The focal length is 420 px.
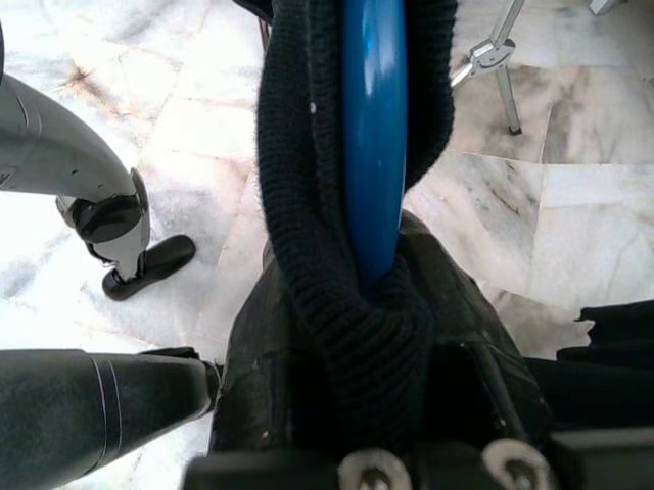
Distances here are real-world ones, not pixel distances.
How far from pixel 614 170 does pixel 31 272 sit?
136.6cm

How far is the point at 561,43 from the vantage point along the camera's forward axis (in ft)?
3.821

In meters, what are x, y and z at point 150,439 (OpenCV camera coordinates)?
(-0.150, 0.169, 0.349)

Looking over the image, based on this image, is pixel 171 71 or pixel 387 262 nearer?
pixel 387 262

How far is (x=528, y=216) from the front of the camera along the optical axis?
986 mm

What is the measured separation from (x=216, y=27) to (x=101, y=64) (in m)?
0.299

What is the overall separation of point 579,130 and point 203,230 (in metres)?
0.982

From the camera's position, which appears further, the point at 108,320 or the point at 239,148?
the point at 239,148

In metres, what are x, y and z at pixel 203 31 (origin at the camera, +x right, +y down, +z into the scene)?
(-0.321, -0.543, 1.066)

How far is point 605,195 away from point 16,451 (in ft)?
3.921

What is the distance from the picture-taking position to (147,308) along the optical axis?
0.821m

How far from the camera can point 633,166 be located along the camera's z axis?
1.057m

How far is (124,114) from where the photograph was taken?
3.161 feet

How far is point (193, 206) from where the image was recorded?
90.3cm

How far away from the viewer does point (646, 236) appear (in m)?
0.997

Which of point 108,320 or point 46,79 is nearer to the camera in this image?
point 108,320

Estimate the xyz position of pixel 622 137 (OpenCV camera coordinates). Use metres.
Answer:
(0.776, -0.271, 1.082)

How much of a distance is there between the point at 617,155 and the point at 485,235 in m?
0.445

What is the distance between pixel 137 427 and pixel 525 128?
108.4cm

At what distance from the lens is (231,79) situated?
1024mm

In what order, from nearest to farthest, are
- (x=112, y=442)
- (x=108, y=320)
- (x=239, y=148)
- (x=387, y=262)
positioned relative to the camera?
1. (x=387, y=262)
2. (x=112, y=442)
3. (x=108, y=320)
4. (x=239, y=148)

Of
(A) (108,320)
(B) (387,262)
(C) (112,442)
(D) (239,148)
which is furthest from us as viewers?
(D) (239,148)

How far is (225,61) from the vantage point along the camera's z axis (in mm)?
1039
